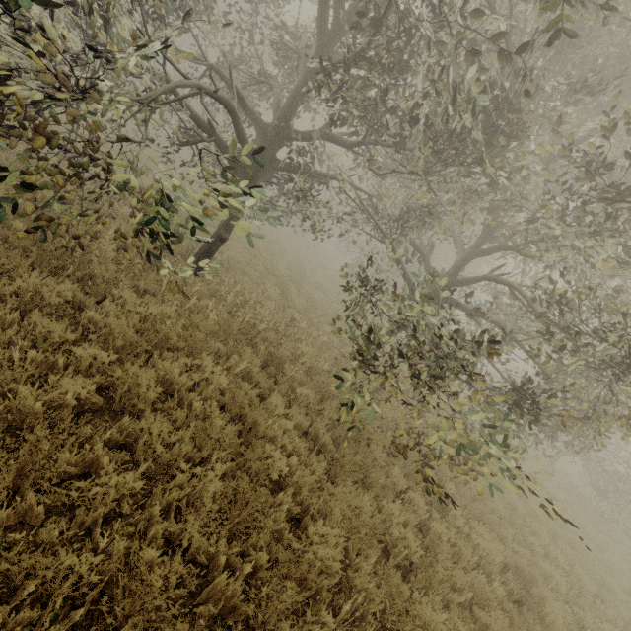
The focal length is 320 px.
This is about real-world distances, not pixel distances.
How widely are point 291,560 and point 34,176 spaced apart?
487 cm

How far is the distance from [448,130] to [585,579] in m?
10.9

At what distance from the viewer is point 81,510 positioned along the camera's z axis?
2.71 m

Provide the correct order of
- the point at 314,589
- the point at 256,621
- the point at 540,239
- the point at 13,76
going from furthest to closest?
1. the point at 540,239
2. the point at 13,76
3. the point at 314,589
4. the point at 256,621

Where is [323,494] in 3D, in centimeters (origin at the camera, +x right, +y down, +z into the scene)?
(13, 273, 481)

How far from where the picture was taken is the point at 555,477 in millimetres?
16156

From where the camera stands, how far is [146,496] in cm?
343

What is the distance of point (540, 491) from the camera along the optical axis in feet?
40.1

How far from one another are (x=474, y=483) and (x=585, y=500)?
11799mm

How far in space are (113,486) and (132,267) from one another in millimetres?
4353

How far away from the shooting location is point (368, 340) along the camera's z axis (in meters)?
5.44

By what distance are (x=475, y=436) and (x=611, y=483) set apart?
54.3ft

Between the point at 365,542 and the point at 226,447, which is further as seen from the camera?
the point at 365,542

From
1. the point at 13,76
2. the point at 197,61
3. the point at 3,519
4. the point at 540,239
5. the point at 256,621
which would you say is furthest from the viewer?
the point at 197,61

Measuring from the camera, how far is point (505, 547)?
729cm

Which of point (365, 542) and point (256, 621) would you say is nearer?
point (256, 621)

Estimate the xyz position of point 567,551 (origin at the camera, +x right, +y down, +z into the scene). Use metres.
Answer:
(6.92, 6.49, 8.67)

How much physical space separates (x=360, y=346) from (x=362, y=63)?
4694 millimetres

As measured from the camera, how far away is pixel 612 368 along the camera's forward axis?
15.6 ft

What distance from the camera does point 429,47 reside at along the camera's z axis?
4.57 meters

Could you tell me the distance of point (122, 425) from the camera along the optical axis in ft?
12.2

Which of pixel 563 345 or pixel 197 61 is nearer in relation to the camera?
pixel 563 345

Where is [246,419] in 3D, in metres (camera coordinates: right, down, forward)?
(-1.04, 1.58, 4.79)
